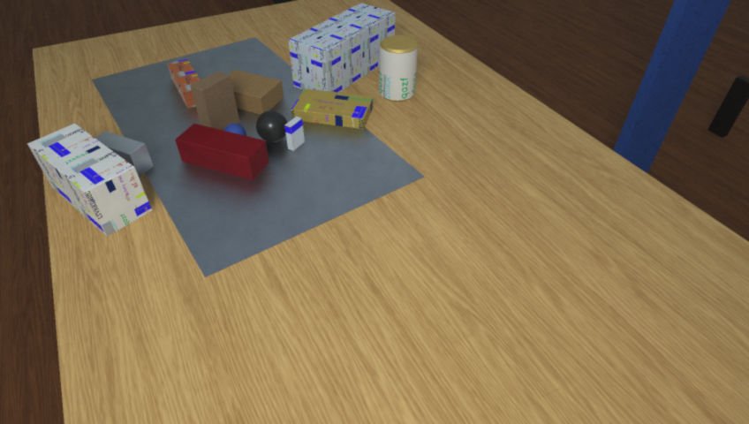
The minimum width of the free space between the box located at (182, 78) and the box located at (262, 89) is 14 mm.
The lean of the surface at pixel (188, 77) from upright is 90°.
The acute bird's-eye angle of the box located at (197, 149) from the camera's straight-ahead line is 69°.
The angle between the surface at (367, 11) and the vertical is 90°.
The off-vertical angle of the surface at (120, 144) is 90°.
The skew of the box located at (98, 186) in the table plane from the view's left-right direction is 40°.
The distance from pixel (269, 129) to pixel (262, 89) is 142 mm.
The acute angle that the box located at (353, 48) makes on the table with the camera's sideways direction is 54°.
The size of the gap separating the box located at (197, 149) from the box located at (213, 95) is 26 mm.
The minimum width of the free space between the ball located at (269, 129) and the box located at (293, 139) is 11 mm.
